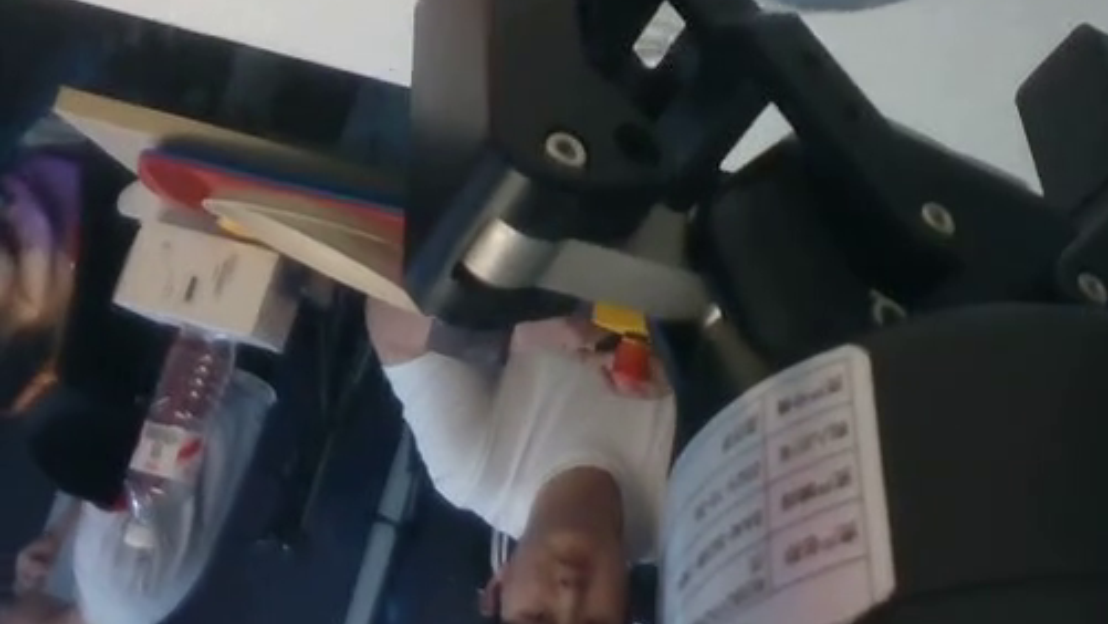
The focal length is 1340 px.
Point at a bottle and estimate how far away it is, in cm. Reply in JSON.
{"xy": [200, 366], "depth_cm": 143.6}
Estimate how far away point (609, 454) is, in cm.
186.4
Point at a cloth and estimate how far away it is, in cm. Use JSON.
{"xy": [494, 437], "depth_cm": 185.5}
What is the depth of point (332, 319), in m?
4.29
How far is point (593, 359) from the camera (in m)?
1.89
